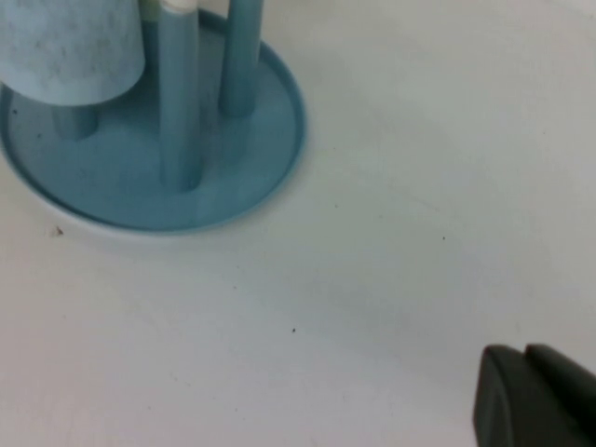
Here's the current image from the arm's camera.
closer one (point x=471, y=387, point x=545, y=431):
Point x=545, y=431.
measured distance point x=579, y=269 to point x=274, y=185:
0.21 metres.
nearest to cam (point x=552, y=222|the stand at x=140, y=200):
The stand at x=140, y=200.
